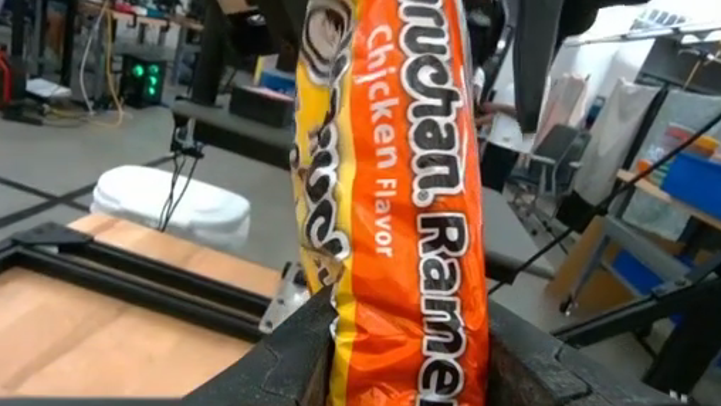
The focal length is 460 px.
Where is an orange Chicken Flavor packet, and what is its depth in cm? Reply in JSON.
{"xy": [393, 188], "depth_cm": 8.5}
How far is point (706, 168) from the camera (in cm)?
205.5
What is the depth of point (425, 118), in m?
0.09
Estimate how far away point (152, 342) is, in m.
0.47
